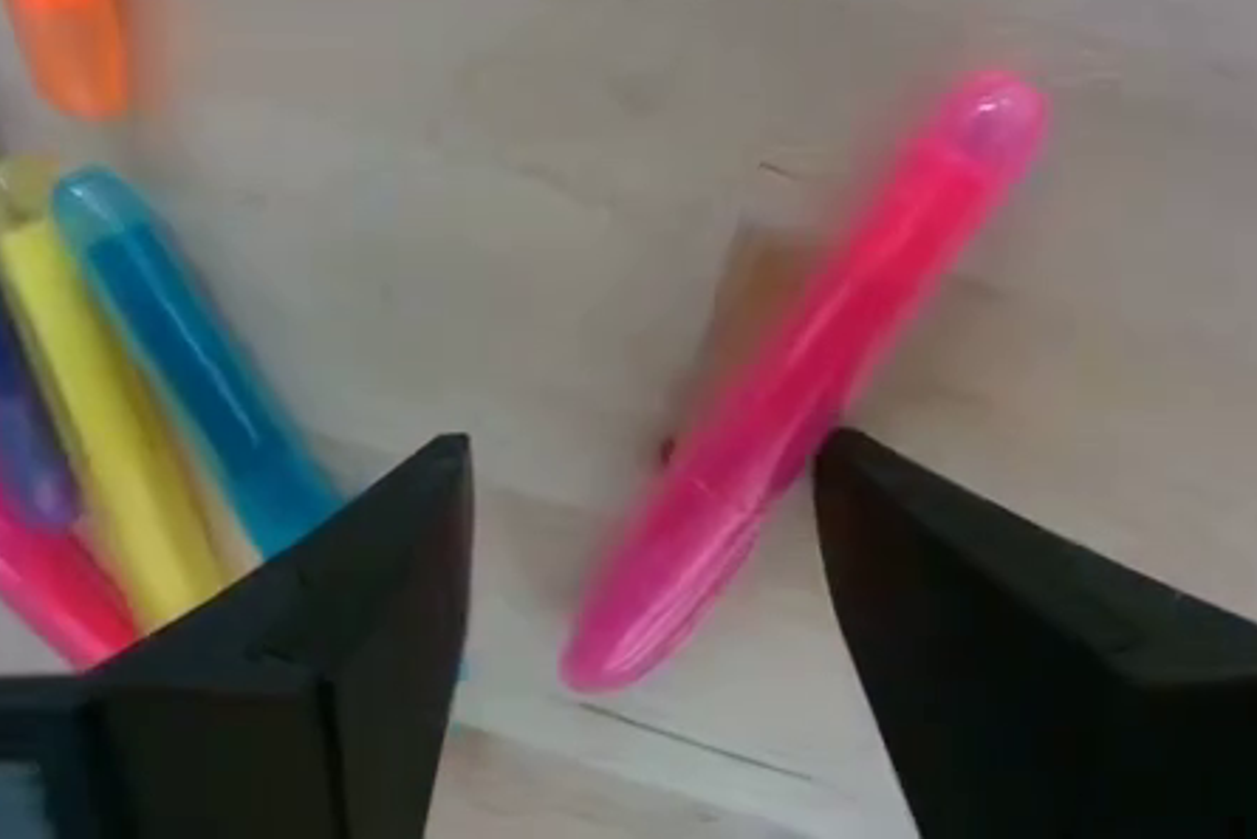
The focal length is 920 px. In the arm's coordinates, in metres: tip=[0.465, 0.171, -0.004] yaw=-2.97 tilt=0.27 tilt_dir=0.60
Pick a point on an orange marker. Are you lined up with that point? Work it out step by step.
Orange marker: at (74, 15)
Going straight down, the gripper lands at: (661, 482)
Offset right in the image ≈ -0.063 m
Offset up in the image ≈ 0.051 m
Image right, in the arm's axes = (cos(yaw), sin(yaw)) = (cos(-2.97), sin(-2.97)) = (-0.985, -0.171)
Image up, in the arm's axes = (-sin(yaw), cos(yaw)) = (0.171, -0.985)
Move = offset right * image right + offset up * image up = -0.063 * (-0.985, -0.171) + 0.051 * (0.171, -0.985) = (0.071, -0.039) m
New position = tip + move = (0.465, 0.171) + (0.071, -0.039) = (0.536, 0.132) m
Length of the move = sqrt(0.071^2 + (-0.039)^2) = 0.081 m
Lined up (within 0.02 m)? 0.081 >= 0.02, so no
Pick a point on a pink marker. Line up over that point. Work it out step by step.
Pink marker: at (744, 453)
Going straight down, the gripper lands at: (661, 482)
Offset right in the image ≈ 0.009 m
Offset up in the image ≈ 0.008 m
Image right, in the arm's axes = (cos(yaw), sin(yaw)) = (cos(-2.97), sin(-2.97)) = (-0.985, -0.171)
Image up, in the arm's axes = (-sin(yaw), cos(yaw)) = (0.171, -0.985)
Move = offset right * image right + offset up * image up = 0.009 * (-0.985, -0.171) + 0.008 * (0.171, -0.985) = (-0.007, -0.009) m
New position = tip + move = (0.465, 0.171) + (-0.007, -0.009) = (0.458, 0.162) m
Length of the move = sqrt((-0.007)^2 + (-0.009)^2) = 0.011 m
Lined up to begin with (within 0.02 m)? 0.011 < 0.02, so yes
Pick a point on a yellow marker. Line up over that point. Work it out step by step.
Yellow marker: at (105, 405)
Going straight down, the gripper lands at: (661, 482)
Offset right in the image ≈ -0.071 m
Offset up in the image ≈ 0.003 m
Image right, in the arm's axes = (cos(yaw), sin(yaw)) = (cos(-2.97), sin(-2.97)) = (-0.985, -0.171)
Image up, in the arm's axes = (-sin(yaw), cos(yaw)) = (0.171, -0.985)
Move = offset right * image right + offset up * image up = -0.071 * (-0.985, -0.171) + 0.003 * (0.171, -0.985) = (0.070, 0.009) m
New position = tip + move = (0.465, 0.171) + (0.070, 0.009) = (0.535, 0.180) m
Length of the move = sqrt(0.070^2 + 0.009^2) = 0.071 m
Lined up to begin with (within 0.02 m)? 0.071 >= 0.02, so no
